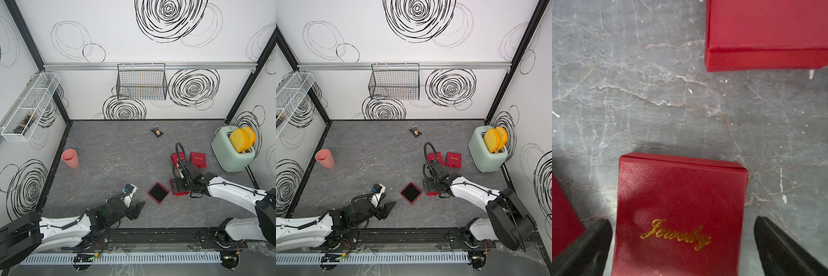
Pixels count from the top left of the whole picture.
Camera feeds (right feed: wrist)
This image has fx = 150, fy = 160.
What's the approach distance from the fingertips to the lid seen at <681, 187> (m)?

0.013 meters

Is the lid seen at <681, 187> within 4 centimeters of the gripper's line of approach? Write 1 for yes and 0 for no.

1

